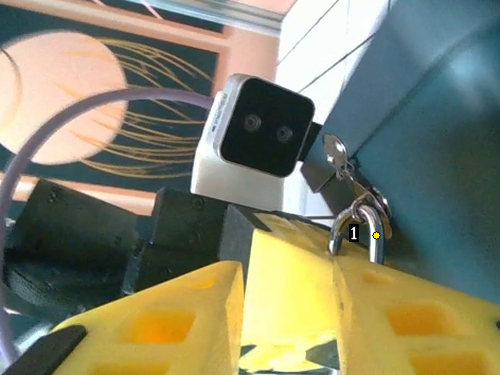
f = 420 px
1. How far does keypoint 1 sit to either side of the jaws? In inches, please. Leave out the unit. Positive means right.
+1.1
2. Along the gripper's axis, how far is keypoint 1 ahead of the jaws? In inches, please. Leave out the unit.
1.2
